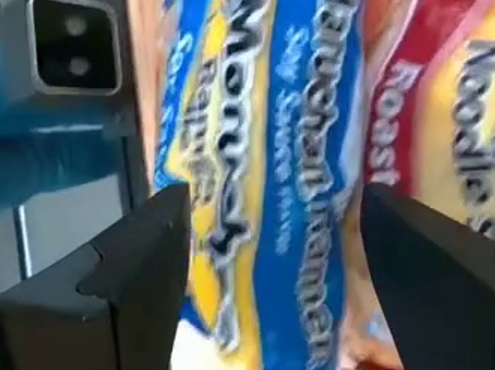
(1) Sideways and up-down adjustment to point the claw at the packet at (261, 105), in cm?
Solution: 0.4cm to the left, 2.2cm up
